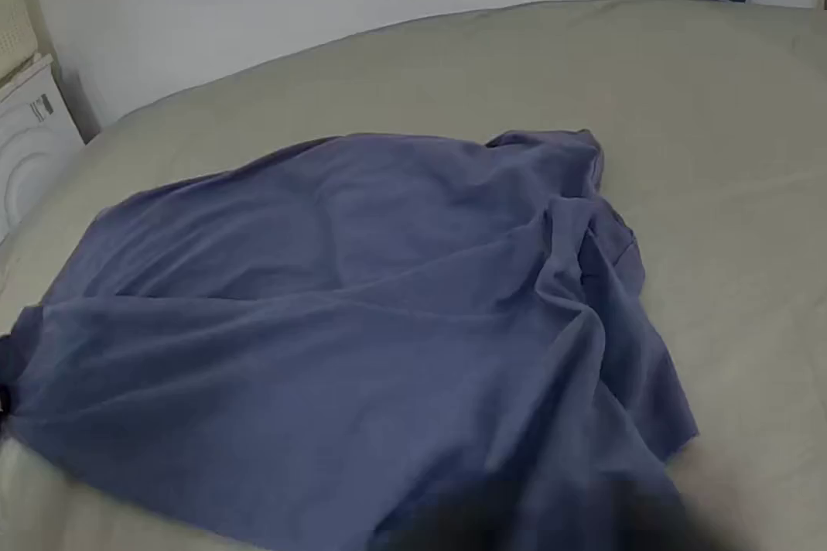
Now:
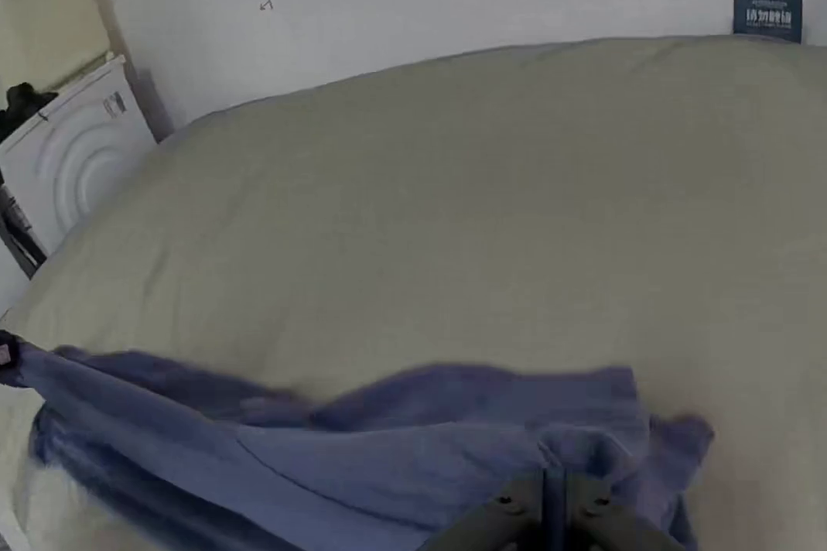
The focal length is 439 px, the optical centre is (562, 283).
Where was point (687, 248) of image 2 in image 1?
[644, 188]
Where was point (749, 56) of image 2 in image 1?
[696, 13]
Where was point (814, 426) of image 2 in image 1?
[817, 378]
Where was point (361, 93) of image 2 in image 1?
[286, 71]
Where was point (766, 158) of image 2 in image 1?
[721, 99]
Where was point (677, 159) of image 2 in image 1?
[624, 103]
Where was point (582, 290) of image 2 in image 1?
hidden
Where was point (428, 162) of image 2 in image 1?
[351, 125]
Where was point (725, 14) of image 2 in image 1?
out of view
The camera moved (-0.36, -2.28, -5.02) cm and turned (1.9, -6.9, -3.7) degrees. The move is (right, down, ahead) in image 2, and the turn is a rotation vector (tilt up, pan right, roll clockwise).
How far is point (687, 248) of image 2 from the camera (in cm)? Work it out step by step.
In image 1: (644, 188)
Lens distortion: small
Corrected for the turn = (644, 188) rotated by (-1.9, 6.9, 3.7) degrees = (705, 208)
Disparity in y = 208 - 248 = -40 px
Pixels from centre = 208 - 283 = -75 px
Depth = (focal length · move down - pixels from centre · move ahead) / disparity = (439 · (-2.28) - (-75) · (-5.02)) / (-40) = (-1000.92 - 376.5) / (-40) = -1377.42 / (-40) = 34.4 cm
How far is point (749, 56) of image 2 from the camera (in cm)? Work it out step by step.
In image 1: (696, 13)
Lens distortion: too large to triangulate
Estimated depth ≈ 70.4 cm
